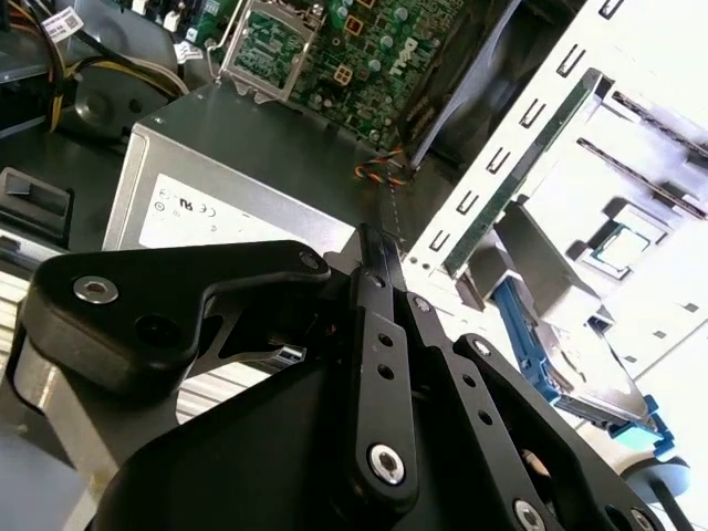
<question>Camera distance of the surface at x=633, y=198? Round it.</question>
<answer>0.37 meters</answer>
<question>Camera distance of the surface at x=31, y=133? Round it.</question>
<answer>0.31 meters</answer>
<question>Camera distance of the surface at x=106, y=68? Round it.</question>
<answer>0.32 meters</answer>
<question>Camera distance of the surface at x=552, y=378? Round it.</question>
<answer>0.29 meters</answer>
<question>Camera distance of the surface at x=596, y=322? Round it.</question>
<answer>0.40 meters</answer>
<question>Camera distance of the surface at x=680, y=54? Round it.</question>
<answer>0.31 meters</answer>
